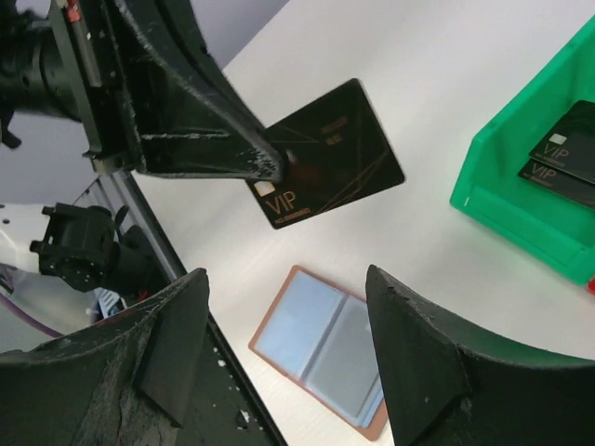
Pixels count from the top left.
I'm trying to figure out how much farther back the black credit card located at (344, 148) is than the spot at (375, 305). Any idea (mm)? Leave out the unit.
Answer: 45
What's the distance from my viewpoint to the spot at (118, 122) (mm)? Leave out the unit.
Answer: 198
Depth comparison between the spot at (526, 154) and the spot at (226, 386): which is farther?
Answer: spot at (226, 386)
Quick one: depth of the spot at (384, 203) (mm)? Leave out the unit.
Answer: 396
